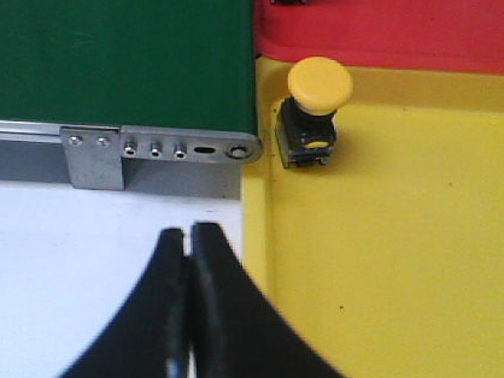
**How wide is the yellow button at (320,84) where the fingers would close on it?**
about 1.4 in

